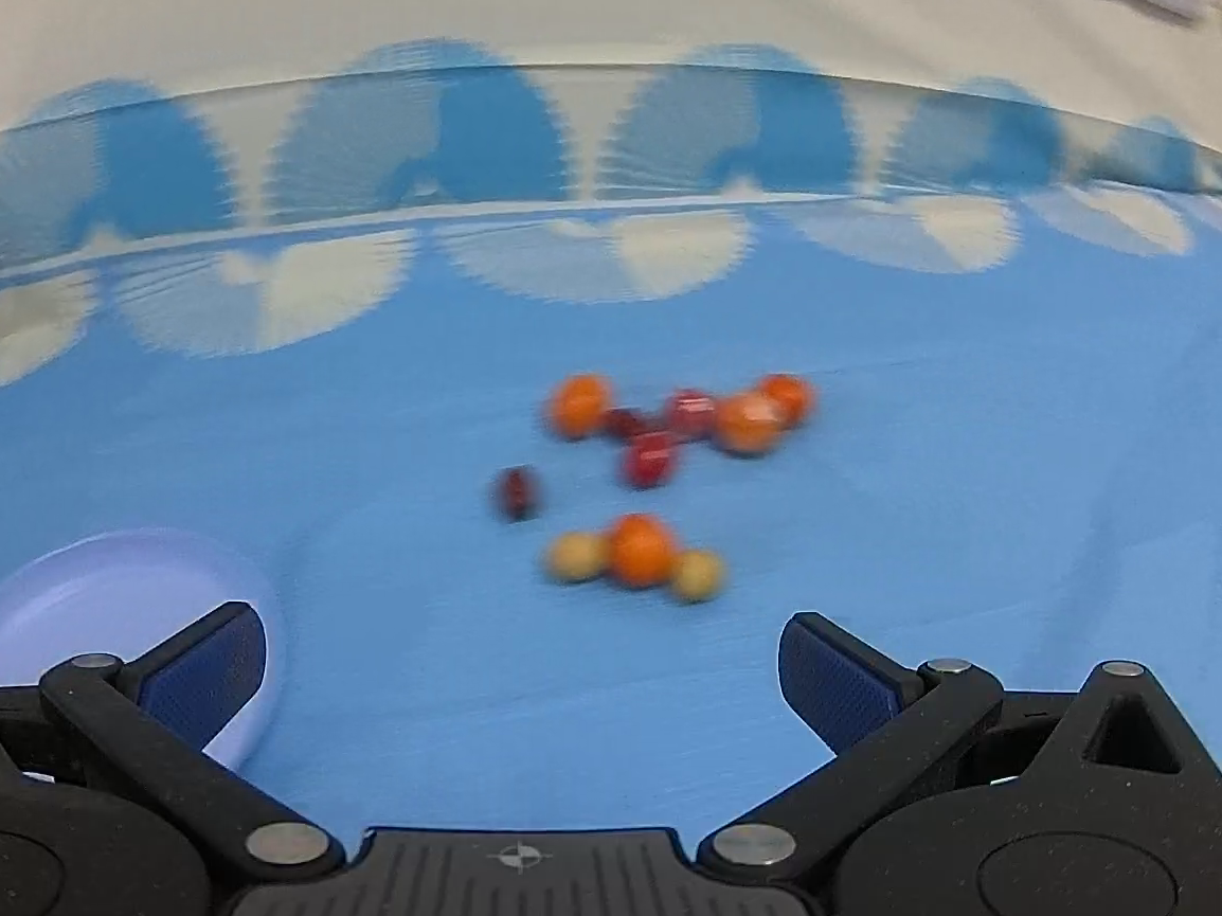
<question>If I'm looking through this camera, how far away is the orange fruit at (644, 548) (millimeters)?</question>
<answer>384 mm.</answer>
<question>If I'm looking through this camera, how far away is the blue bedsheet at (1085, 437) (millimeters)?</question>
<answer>449 mm.</answer>
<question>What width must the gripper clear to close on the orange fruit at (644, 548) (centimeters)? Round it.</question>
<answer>3 cm.</answer>
